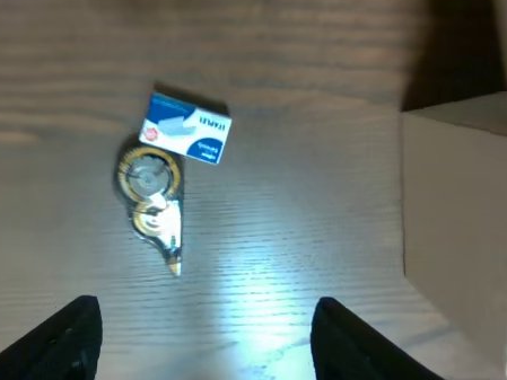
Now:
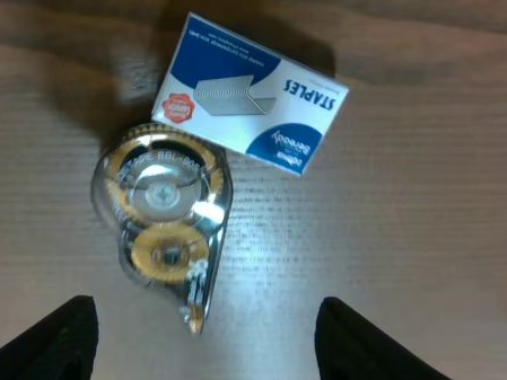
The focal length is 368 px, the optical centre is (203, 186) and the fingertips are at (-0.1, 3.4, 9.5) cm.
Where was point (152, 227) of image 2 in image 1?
[144, 199]
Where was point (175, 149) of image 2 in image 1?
[152, 156]
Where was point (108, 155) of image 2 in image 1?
[119, 163]
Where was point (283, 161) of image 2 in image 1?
[206, 157]
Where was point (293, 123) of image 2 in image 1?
[206, 137]
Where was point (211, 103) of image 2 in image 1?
[166, 130]
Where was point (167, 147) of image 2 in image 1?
[148, 155]
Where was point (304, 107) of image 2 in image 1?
[210, 129]
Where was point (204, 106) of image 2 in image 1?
[163, 132]
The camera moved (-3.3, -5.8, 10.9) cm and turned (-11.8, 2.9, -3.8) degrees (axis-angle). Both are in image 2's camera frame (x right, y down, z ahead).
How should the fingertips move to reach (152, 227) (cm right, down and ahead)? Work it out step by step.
Same point in image 1: (144, 199)
Lens distortion: small
Corrected for the turn = (144, 199) rotated by (11.8, -2.9, 3.8) degrees = (125, 118)
Disparity in y = 118 - 227 = -109 px
Pixels from centre = 118 - 186 = -68 px
Depth = (focal length * move down - pixels from centre * move ahead) / disparity = (368 * (-5.8) - (-68) * 10.9) / (-109) = (-2134.4 - (-741.2)) / (-109) = -1393.2 / (-109) = 12.8 cm
Right of the camera = (x - centre x) * depth / focal length = (152 - 203) * 12.8 / 368 = -1.8 cm
Down from the camera = (y - centre y) * depth / focal length = (227 - 186) * 12.8 / 368 = 1.4 cm
From the fingertips = (right, down, depth) - fingertips = (-1.8, 1.4, 12.8) - (-0.1, 3.4, 9.5) = (-1.7, -2.0, 3.3) cm
Is that point where the fingertips would close? no
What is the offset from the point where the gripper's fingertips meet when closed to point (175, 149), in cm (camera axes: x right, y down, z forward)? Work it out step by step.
Same point in image 1: (152, 156)
Lens distortion: small
Corrected for the turn = (152, 156) rotated by (11.8, -2.9, 3.8) degrees = (135, 73)
Disparity in y = 73 - 149 = -76 px
Pixels from centre = 73 - 186 = -113 px
Depth = (focal length * move down - pixels from centre * move ahead) / disparity = (368 * (-5.8) - (-113) * 10.9) / (-76) = (-2134.4 - (-1231.7)) / (-76) = -902.7 / (-76) = 11.9 cm
Right of the camera = (x - centre x) * depth / focal length = (175 - 203) * 11.9 / 368 = -0.9 cm
Down from the camera = (y - centre y) * depth / focal length = (149 - 186) * 11.9 / 368 = -1.2 cm
From the fingertips = (right, down, depth) - fingertips = (-0.9, -1.2, 11.9) - (-0.1, 3.4, 9.5) = (-0.8, -4.6, 2.4) cm
Is that point where the fingertips would close? no
